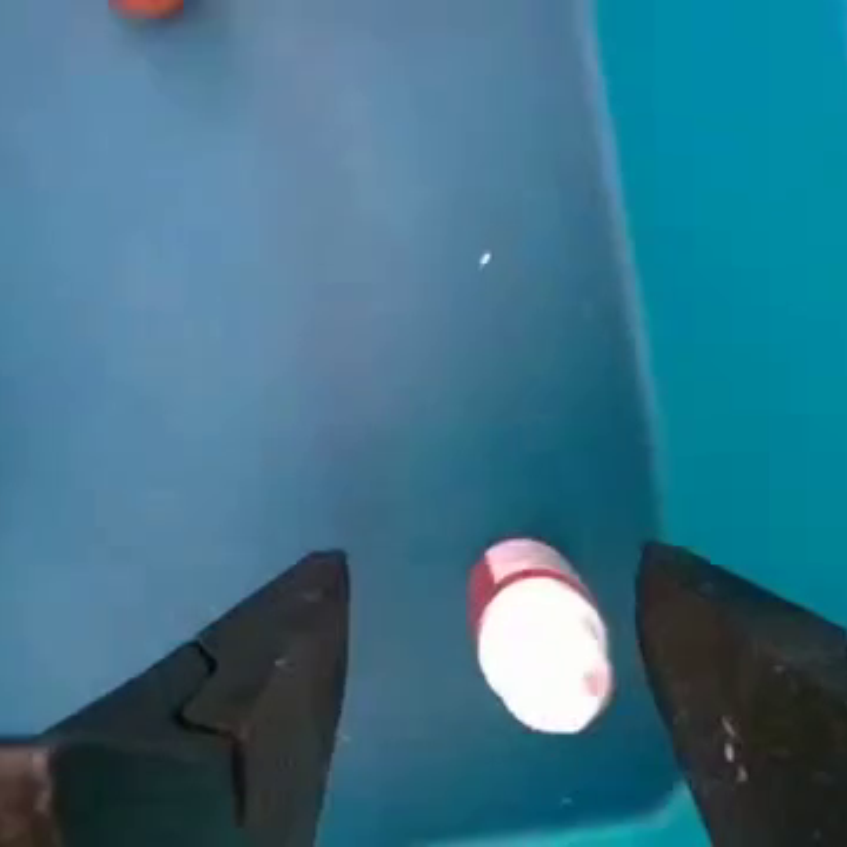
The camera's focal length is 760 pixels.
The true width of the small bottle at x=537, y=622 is 0.017 meters.
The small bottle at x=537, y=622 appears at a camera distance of 0.099 meters.
